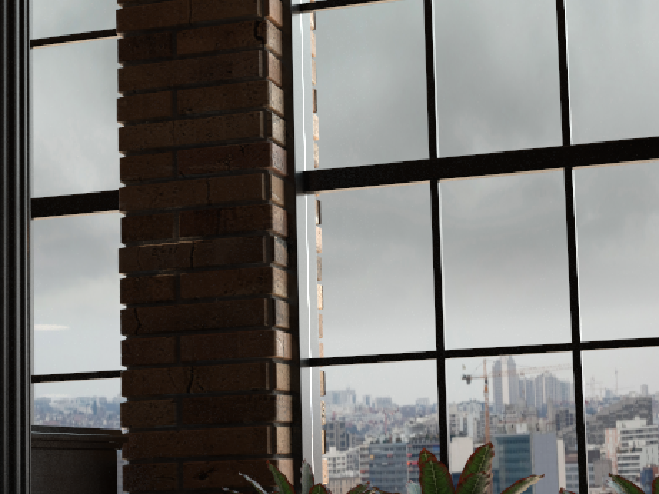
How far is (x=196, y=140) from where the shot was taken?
3723 mm

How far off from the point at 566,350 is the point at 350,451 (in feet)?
2.27

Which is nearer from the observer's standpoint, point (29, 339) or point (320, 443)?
point (29, 339)

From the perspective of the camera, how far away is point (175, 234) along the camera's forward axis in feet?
12.2

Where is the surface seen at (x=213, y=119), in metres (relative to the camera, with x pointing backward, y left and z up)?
(-3.72, 0.33, 0.36)

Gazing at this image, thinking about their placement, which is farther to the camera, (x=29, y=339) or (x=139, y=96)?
(x=139, y=96)

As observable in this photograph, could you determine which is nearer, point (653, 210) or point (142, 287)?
point (653, 210)

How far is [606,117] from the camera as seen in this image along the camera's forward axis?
3545 millimetres

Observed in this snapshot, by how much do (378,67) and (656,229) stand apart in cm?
96

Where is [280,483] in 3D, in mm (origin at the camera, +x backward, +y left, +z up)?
(-3146, 122, -589)

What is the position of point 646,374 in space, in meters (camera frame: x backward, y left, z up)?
(-3.39, -0.87, -0.35)

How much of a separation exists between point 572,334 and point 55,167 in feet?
5.67

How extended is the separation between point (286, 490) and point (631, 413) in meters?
0.97

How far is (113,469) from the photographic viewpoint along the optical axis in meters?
3.57

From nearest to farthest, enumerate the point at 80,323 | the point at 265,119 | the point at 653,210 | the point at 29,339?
the point at 29,339 → the point at 653,210 → the point at 265,119 → the point at 80,323

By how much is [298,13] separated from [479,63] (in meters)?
0.58

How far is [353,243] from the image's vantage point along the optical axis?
12.2 ft

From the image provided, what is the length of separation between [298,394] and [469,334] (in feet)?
1.71

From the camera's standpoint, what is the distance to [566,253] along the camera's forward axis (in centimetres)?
352

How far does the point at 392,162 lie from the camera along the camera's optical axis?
147 inches

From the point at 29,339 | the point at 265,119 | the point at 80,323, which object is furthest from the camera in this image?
the point at 80,323

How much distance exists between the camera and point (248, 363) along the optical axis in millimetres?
3562

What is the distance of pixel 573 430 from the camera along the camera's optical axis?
343 cm
